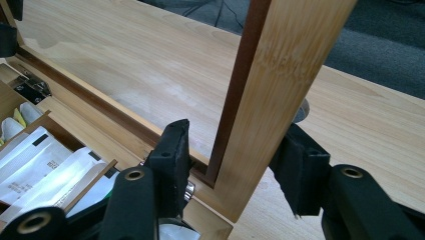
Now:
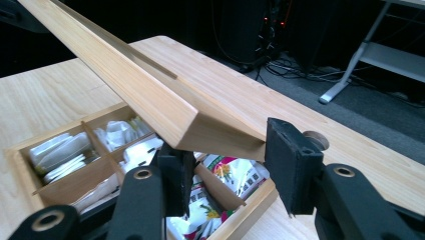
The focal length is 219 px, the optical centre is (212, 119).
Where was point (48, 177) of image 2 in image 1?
out of view
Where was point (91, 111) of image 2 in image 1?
out of view
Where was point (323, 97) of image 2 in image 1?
hidden
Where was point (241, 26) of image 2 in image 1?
out of view
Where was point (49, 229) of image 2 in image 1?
on the gripper
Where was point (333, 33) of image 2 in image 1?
out of view
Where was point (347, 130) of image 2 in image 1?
[334, 74]
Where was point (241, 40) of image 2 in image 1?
out of view
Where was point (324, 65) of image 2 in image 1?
out of view
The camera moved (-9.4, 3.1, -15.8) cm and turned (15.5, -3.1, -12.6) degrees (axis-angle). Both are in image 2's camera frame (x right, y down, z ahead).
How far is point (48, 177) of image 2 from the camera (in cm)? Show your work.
Same point in image 1: out of view, so can't triangulate
Estimated depth ≈ 23.6 cm
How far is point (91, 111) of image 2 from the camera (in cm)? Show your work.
Same point in image 1: out of view, so can't triangulate
Estimated depth ≈ 39.9 cm
